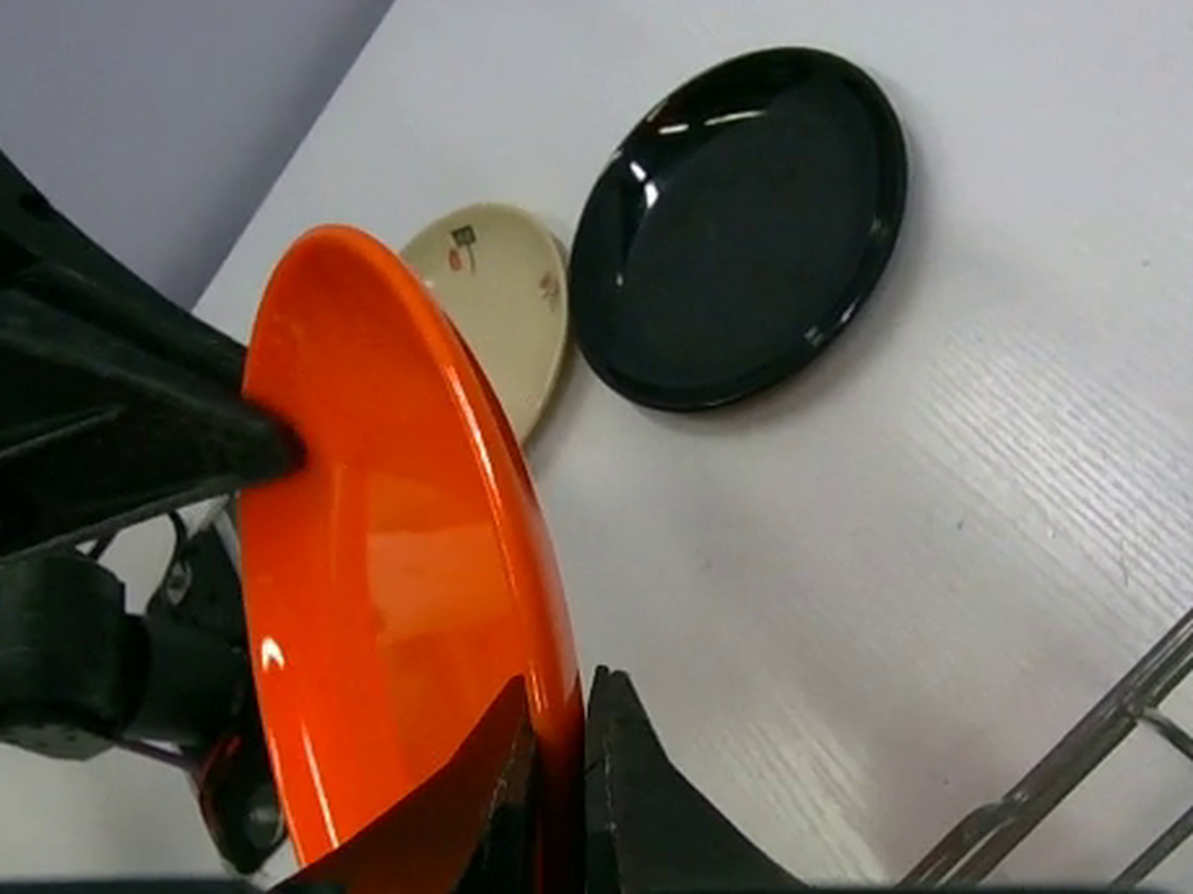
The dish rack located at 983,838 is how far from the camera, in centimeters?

~29.9 cm.

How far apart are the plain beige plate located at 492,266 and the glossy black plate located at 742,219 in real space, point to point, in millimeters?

~136 mm.

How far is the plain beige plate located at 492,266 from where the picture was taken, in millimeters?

~486 mm.

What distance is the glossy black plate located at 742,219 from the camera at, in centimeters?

~40.3 cm.

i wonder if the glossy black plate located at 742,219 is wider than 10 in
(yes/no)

No.

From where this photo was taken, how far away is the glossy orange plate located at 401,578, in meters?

~0.206 m.

